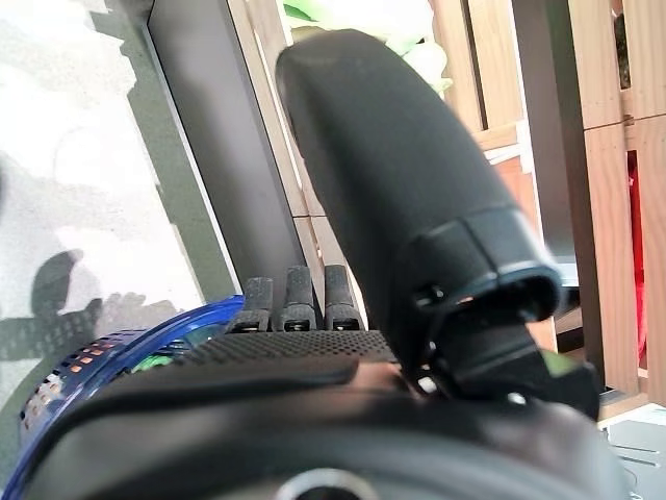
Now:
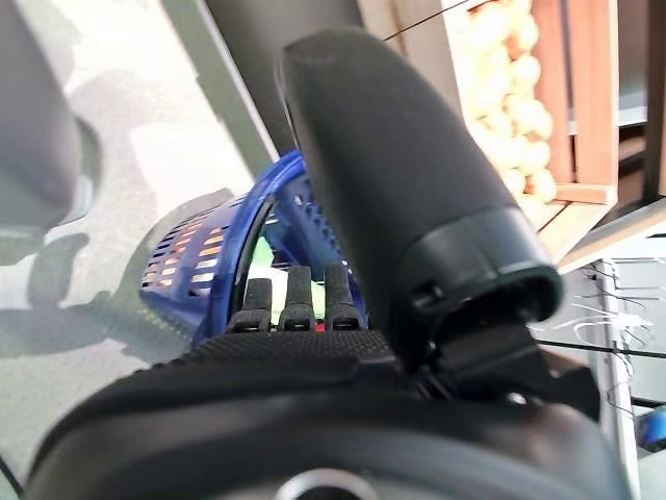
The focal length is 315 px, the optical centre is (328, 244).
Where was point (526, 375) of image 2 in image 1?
on the gripper
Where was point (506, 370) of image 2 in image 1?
on the gripper
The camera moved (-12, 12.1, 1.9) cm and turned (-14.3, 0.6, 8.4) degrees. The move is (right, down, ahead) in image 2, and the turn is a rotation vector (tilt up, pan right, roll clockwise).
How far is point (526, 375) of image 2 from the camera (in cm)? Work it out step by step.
Same point in image 1: it moves with the camera, so can't triangulate
Depth by eye ≈ 5.7 cm
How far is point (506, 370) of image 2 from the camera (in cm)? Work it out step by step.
Same point in image 1: it moves with the camera, so can't triangulate
Depth by eye ≈ 5.7 cm
